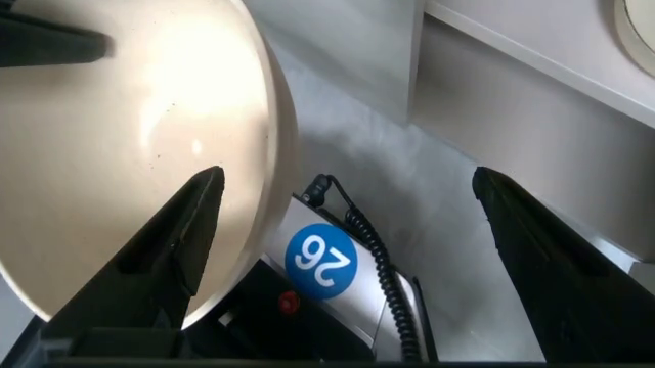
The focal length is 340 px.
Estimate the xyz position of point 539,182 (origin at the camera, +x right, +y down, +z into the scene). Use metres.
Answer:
(0.299, -0.001, 0.467)

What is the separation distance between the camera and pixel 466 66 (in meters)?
0.500

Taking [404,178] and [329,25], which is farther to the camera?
[404,178]

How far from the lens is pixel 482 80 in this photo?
492 millimetres

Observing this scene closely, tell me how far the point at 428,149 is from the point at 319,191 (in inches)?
9.72

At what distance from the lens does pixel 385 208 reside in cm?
64.4

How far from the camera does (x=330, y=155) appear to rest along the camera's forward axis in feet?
2.232

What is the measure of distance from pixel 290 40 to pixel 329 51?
0.098 m

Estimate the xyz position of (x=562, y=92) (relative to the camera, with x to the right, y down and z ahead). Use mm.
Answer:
(327, -125, 461)

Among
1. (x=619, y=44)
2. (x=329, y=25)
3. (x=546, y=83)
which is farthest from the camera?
(x=546, y=83)

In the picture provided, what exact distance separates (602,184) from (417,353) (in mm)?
328

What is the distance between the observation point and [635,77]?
0.215 meters

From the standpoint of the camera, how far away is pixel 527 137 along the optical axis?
18.55 inches

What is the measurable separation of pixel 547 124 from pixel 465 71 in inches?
5.36

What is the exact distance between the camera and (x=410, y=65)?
31.1 centimetres

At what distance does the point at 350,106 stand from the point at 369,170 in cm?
13.4

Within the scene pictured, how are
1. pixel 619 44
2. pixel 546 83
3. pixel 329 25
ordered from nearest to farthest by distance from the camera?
pixel 619 44, pixel 329 25, pixel 546 83

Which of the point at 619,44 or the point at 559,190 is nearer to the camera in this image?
the point at 619,44

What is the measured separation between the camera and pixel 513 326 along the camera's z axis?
22.74 inches

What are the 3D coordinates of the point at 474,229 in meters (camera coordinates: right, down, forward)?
(0.263, 0.083, 0.595)

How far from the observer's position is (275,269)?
0.460m

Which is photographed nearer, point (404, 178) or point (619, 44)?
point (619, 44)

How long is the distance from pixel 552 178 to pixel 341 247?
0.306 metres
